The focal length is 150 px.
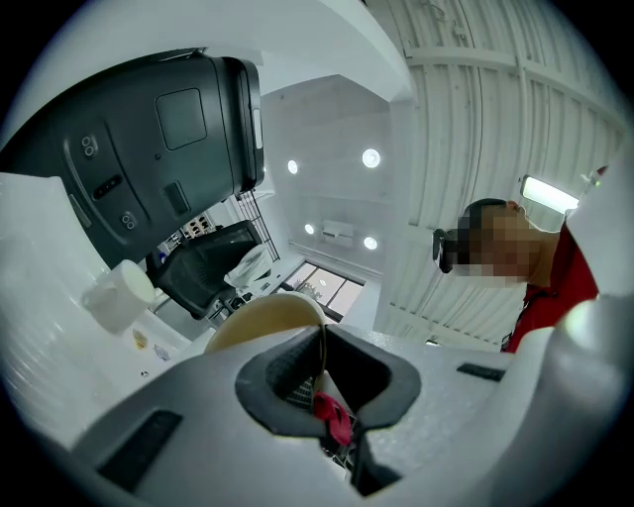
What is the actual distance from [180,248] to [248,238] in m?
0.363

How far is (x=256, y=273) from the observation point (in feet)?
2.551

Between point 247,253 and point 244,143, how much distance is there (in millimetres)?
564

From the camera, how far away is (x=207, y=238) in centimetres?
67.3

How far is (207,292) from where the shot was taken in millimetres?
815

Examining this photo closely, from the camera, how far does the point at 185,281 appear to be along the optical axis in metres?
0.650

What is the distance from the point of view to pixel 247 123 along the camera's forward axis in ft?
1.186

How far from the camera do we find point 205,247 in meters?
0.687

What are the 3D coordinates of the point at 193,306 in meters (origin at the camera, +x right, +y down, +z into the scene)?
(-0.735, 0.321, 0.701)

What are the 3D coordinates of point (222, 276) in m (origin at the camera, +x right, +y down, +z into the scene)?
(-0.617, 0.159, 0.859)

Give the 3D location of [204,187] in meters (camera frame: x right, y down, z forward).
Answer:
(-0.390, -0.222, 0.416)

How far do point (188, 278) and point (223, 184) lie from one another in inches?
22.53

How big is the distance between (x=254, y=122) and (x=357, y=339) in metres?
0.586

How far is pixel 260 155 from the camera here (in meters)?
0.459

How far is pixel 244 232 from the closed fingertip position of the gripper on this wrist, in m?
0.780

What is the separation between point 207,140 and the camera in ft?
1.073

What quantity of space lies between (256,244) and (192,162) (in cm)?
54.6

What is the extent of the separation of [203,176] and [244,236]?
41.1 cm

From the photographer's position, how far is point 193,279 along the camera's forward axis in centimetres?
70.1
